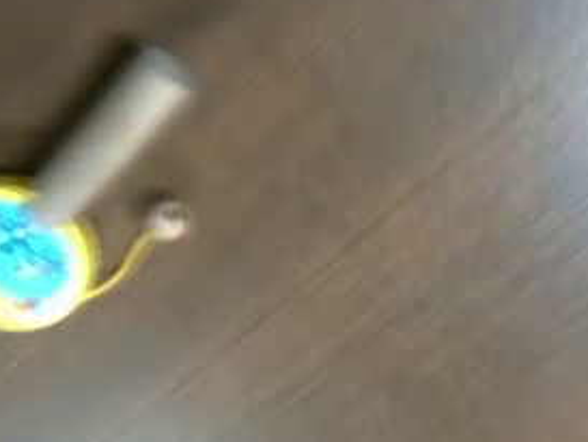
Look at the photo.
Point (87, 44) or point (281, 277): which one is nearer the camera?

point (87, 44)

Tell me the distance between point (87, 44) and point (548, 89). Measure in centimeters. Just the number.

12.1

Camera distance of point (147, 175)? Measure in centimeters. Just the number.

19.7

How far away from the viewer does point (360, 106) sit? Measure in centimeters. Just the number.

19.3

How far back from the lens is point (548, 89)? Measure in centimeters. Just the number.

19.3

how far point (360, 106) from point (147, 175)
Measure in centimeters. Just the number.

6.2

